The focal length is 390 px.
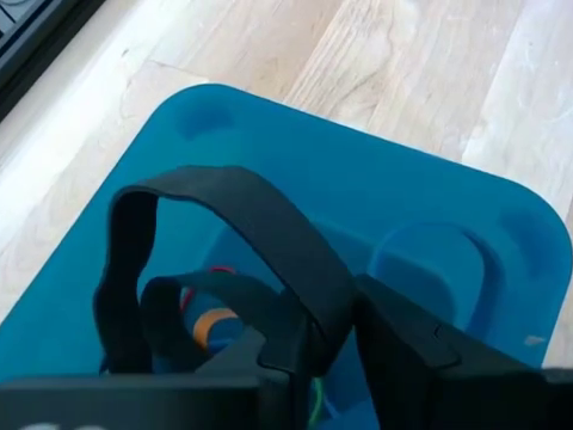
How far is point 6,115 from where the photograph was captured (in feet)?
0.77

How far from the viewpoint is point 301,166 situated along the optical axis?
17.6 centimetres

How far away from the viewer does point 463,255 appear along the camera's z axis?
0.15 meters

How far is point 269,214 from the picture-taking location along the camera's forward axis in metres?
0.10

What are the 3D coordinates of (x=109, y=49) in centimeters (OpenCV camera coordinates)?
(-11.1, -10.3, 24.3)

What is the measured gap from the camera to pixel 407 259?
155 millimetres

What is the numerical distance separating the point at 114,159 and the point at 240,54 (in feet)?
0.30

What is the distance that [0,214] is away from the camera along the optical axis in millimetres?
207

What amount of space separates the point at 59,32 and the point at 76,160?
0.322ft

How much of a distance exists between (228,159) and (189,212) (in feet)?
0.10

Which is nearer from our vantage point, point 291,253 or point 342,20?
point 291,253

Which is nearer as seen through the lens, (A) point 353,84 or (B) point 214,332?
(B) point 214,332

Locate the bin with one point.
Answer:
[410, 208]

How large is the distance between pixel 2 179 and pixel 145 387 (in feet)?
0.77

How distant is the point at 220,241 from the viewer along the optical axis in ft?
0.58

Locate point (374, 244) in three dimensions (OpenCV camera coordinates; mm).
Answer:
(37, 12, 161)

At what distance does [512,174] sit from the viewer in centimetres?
16.5

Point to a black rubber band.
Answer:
(221, 256)

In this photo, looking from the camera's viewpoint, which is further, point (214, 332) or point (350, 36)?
point (350, 36)
